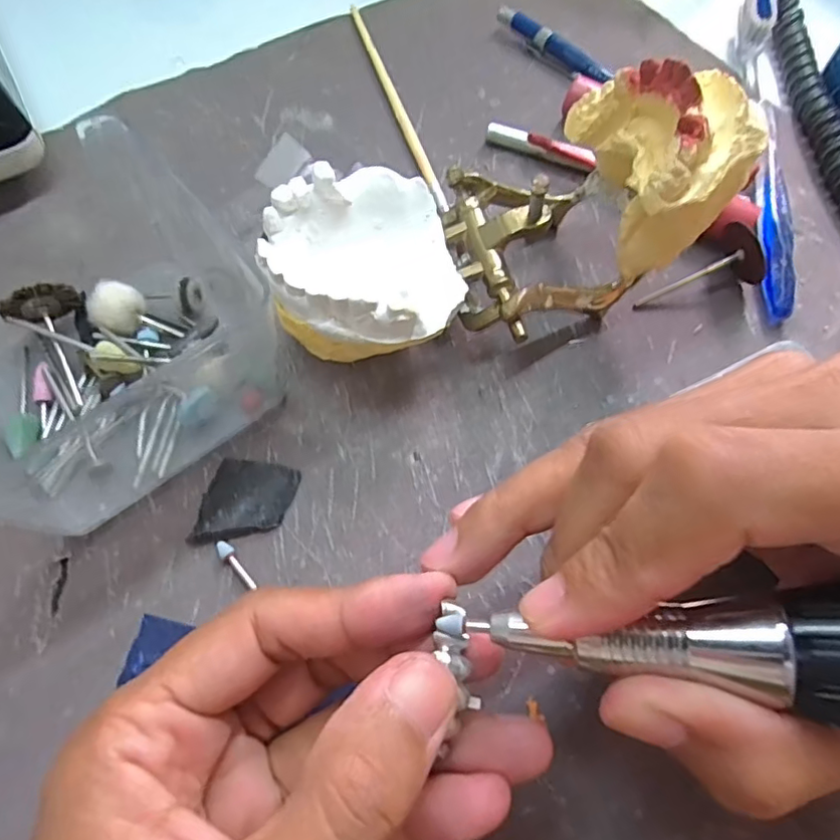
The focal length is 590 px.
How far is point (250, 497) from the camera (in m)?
0.19
